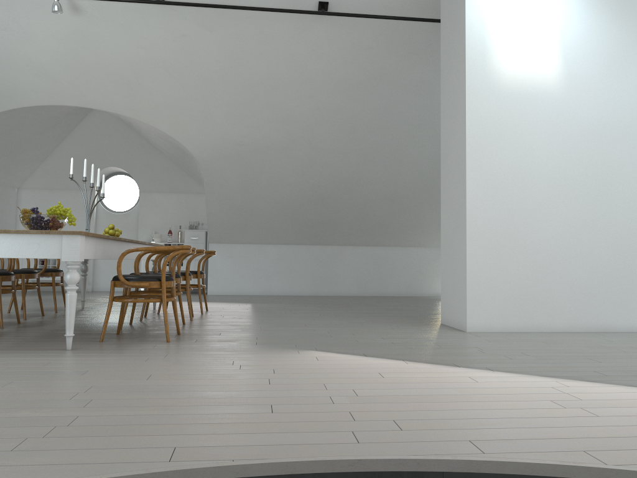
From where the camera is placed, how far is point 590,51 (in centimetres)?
533

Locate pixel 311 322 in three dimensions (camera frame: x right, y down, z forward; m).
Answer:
(-0.07, 1.01, 5.57)

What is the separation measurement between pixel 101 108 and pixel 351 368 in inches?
228

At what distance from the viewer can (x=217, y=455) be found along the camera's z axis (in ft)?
5.73

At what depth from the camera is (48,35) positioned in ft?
21.7

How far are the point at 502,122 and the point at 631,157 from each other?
1323 mm

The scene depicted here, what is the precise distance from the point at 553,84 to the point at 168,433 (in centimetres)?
478

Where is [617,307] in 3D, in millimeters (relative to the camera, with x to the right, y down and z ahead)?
(2807, 801, 5179)

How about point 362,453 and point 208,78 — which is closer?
point 362,453

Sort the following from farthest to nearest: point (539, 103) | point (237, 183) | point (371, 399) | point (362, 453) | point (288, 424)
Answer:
point (237, 183) > point (539, 103) > point (371, 399) > point (288, 424) > point (362, 453)

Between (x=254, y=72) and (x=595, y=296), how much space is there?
4.76 metres

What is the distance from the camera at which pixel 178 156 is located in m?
9.14

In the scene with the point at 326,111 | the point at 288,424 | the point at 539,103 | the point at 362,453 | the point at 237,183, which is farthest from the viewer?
the point at 237,183

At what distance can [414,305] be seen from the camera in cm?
795

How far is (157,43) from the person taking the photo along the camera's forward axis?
6.76 metres

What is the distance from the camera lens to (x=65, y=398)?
7.96ft

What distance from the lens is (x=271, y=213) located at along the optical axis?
928 cm

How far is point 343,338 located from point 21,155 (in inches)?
285

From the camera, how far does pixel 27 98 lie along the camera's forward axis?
23.9 feet

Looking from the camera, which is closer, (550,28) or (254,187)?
(550,28)

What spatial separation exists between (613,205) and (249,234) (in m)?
6.01

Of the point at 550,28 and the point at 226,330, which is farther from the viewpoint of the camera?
the point at 550,28

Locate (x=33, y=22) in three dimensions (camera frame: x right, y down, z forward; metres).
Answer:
(-3.34, -2.35, 6.47)
